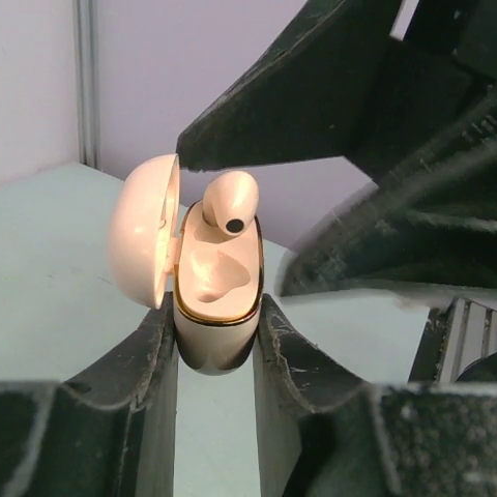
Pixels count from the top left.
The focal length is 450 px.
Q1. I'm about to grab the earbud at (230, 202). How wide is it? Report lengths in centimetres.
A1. 1.5 centimetres

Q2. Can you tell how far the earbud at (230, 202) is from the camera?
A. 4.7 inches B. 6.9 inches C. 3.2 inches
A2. A.

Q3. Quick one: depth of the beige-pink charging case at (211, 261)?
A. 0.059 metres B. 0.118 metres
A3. B.

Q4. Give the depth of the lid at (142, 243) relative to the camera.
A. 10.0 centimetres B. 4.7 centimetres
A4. A.

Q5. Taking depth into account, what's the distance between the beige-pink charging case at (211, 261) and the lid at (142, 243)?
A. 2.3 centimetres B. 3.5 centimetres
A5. A.

